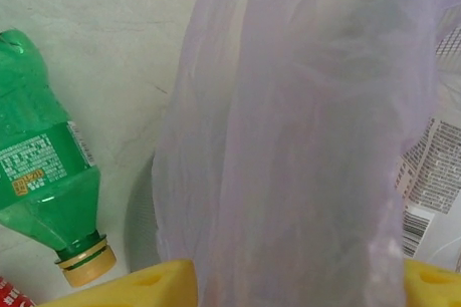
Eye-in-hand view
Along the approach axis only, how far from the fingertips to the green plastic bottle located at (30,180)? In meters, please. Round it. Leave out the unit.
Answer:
0.12
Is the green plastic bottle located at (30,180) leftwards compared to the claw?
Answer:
Yep.
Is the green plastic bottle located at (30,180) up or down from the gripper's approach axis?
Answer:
down
